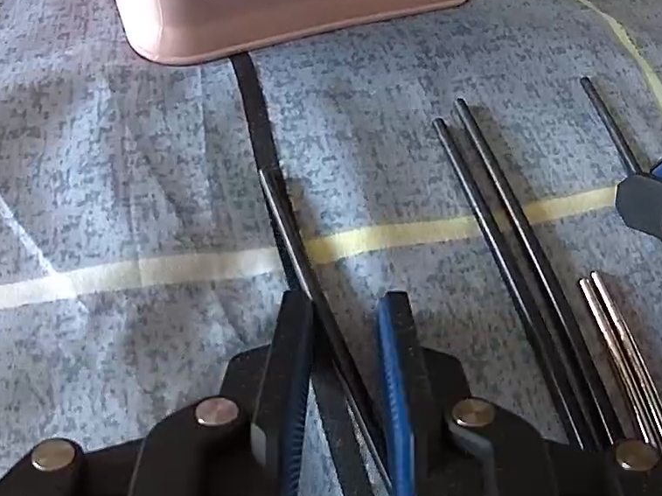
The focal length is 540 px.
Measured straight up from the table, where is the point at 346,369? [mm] Its height is 0 mm.
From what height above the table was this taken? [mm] It's 120 mm up.
